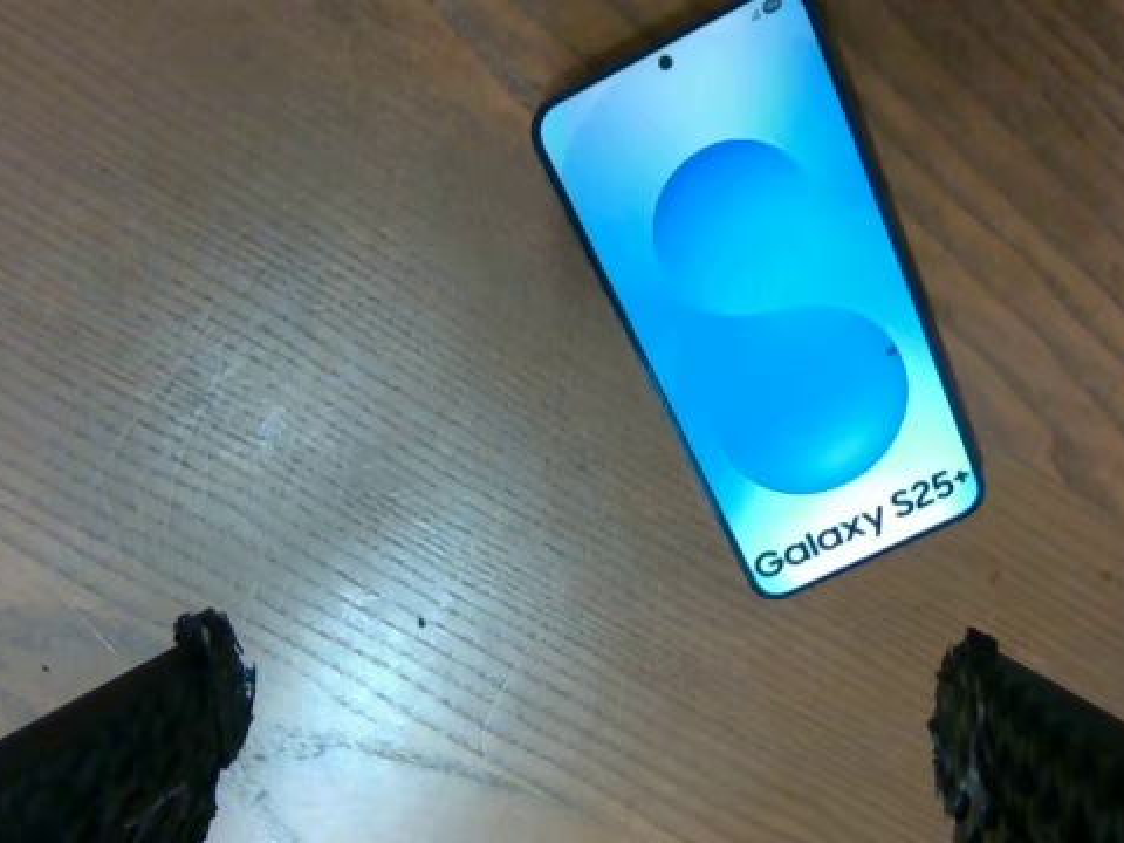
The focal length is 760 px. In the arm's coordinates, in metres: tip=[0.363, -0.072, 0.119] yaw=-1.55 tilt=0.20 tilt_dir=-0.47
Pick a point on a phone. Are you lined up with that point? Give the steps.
Phone: at (706, 151)
Going straight down, the gripper lands at: (544, 416)
Gap right in the image ≈ 0.040 m
Gap up in the image ≈ 0.071 m
Image right, in the arm's axes = (cos(yaw), sin(yaw)) = (cos(-1.55), sin(-1.55)) = (0.021, -1.000)
Image up, in the arm's axes = (-sin(yaw), cos(yaw)) = (1.000, 0.021)
Move = gap right × image right + gap up × image up = 0.040 × (0.021, -1.000) + 0.071 × (1.000, 0.021) = (0.072, -0.039) m
New position = tip + move = (0.363, -0.072) + (0.072, -0.039) = (0.435, -0.111) m
Distance to move = √(0.072² + (-0.039)²) = 0.082 m
Lined up (within 0.02 m)? 0.082 ≥ 0.02, so no
